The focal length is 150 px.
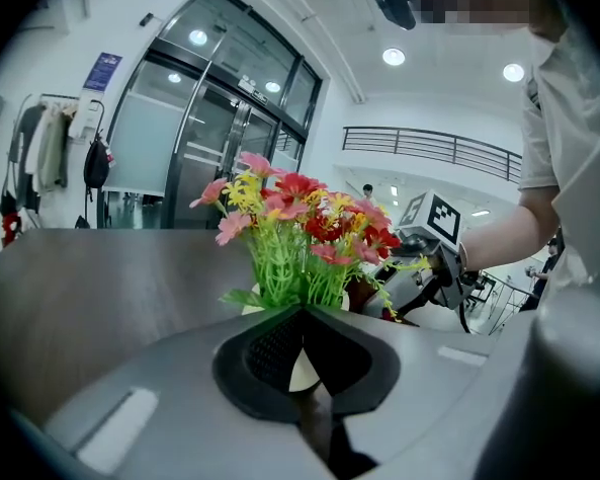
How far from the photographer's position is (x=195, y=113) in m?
1.47

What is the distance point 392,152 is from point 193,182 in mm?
4319

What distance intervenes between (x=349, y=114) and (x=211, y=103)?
3.93 m

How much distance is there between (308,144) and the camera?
318.6cm

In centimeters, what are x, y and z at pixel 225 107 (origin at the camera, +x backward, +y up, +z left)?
(-172.6, 199.3, 115.7)

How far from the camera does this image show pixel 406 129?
2828mm

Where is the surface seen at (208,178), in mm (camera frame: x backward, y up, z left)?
(-2030, 916, 1391)

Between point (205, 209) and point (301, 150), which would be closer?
point (205, 209)

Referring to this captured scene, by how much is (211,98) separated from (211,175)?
117.7 cm

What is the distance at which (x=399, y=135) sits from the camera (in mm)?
2988

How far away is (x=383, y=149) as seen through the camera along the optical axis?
3271 mm

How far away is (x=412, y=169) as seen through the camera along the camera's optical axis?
2.92m

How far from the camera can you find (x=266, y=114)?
225.8 centimetres

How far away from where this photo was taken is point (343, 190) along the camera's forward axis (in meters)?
4.92

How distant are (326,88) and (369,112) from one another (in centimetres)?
146.3

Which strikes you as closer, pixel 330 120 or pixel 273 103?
pixel 273 103

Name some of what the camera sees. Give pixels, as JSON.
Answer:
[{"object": "coat rack", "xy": [40, 146]}]
